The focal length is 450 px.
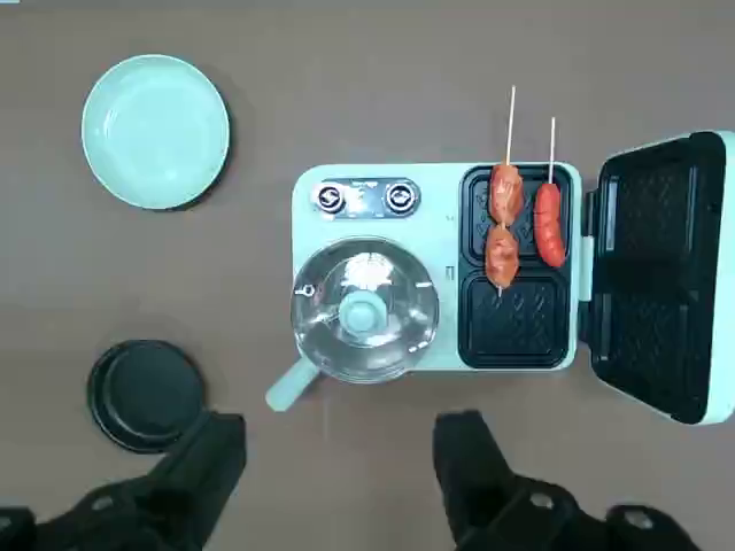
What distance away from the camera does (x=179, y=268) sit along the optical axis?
620 mm

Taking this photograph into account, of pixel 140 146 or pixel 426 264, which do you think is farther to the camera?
pixel 140 146

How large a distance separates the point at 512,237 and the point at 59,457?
717 mm

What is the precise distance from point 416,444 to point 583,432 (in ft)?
0.77

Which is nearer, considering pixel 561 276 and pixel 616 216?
pixel 616 216

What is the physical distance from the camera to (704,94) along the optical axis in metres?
0.57

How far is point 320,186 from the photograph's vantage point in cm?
54.5

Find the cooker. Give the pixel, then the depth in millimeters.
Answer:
(431,269), 555 millimeters

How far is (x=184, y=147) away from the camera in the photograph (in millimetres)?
601

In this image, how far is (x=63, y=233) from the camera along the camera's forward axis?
622 millimetres

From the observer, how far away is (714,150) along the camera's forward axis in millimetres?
356

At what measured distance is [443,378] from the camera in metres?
0.62

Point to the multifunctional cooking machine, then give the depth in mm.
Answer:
(380, 334), 467 mm

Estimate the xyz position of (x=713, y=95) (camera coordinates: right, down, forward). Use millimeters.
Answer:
(446, -240, 574)

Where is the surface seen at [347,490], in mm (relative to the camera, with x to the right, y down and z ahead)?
(-34, 304, 639)

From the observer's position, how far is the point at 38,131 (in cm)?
61.1

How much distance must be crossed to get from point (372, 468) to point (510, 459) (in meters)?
0.20

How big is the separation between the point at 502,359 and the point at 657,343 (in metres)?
0.18
